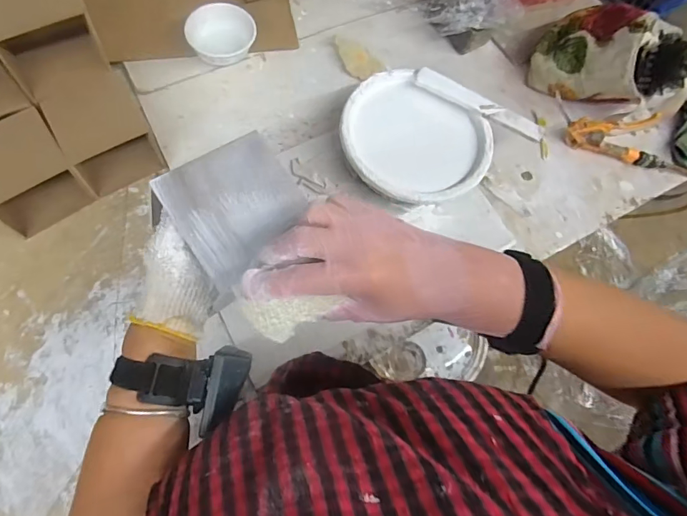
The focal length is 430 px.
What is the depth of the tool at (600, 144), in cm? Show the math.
Edges: (565, 128), (656, 124)
Actual size parallel to the image plane ≈ 15.2 cm
Size in pixels = sqrt((656 - 565)^2 + (128 - 124)^2) = 91 px
Depth = focal length * actual size / size in pixels = 430 * 15.2 / 91 = 71.8 cm
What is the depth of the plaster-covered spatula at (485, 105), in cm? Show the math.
Edges: (415, 73), (543, 139)
Actual size parallel to the image plane ≈ 21.5 cm
Size in pixels = sqrt((543 - 415)^2 + (139 - 73)^2) = 144 px
Depth = focal length * actual size / size in pixels = 430 * 21.5 / 144 = 64.2 cm
